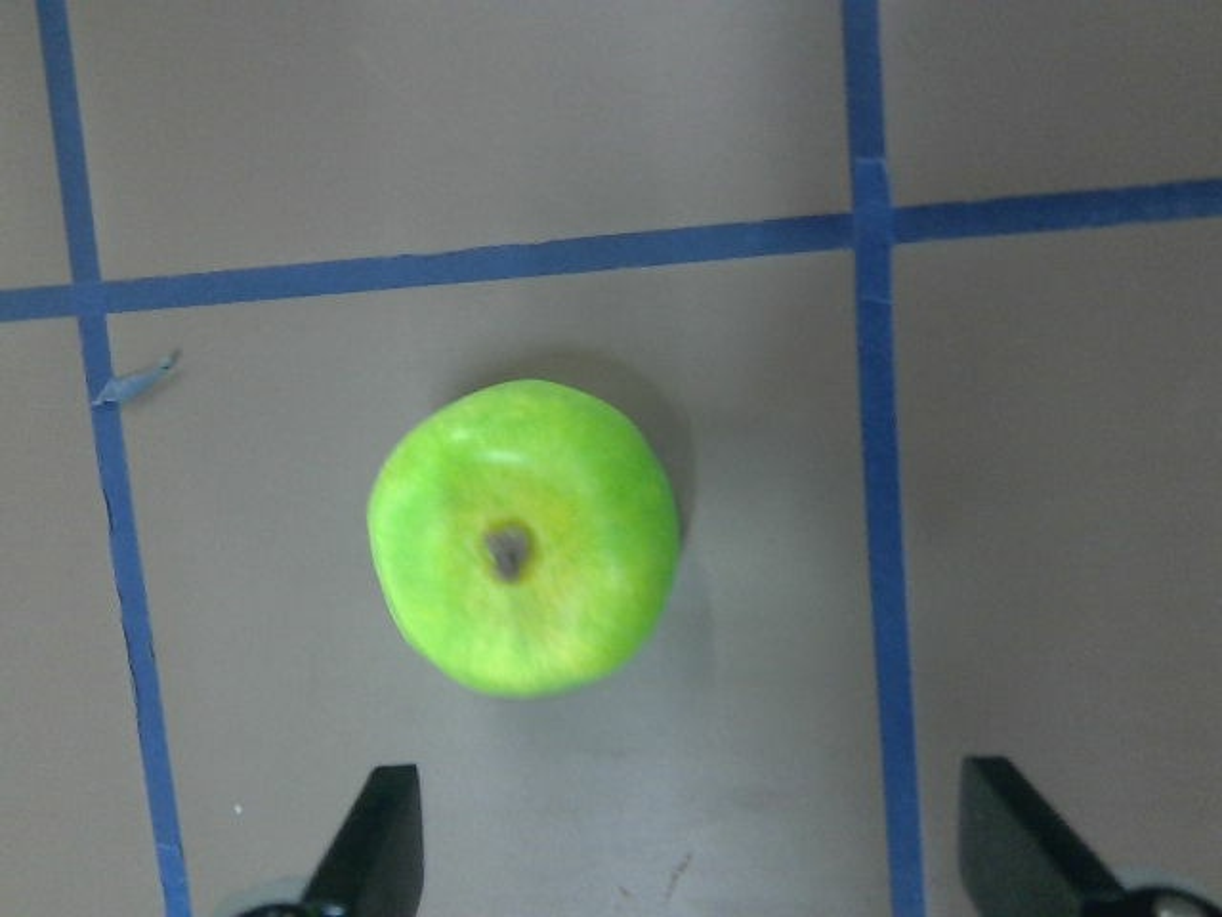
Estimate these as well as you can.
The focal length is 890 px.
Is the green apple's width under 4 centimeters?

No.

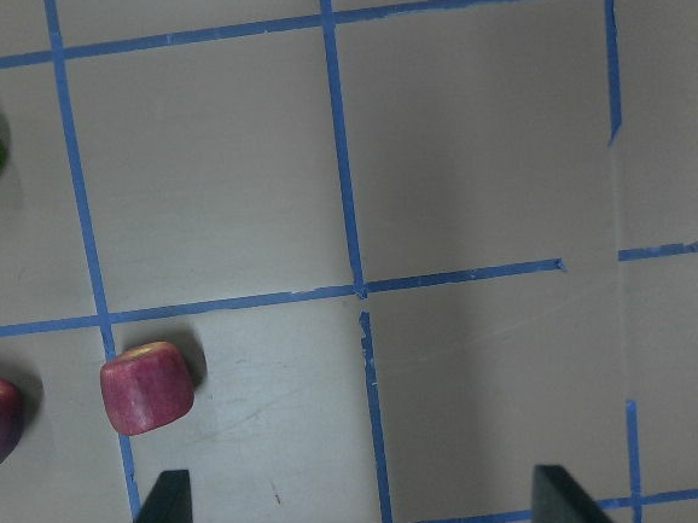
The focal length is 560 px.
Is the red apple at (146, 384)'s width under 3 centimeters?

No.

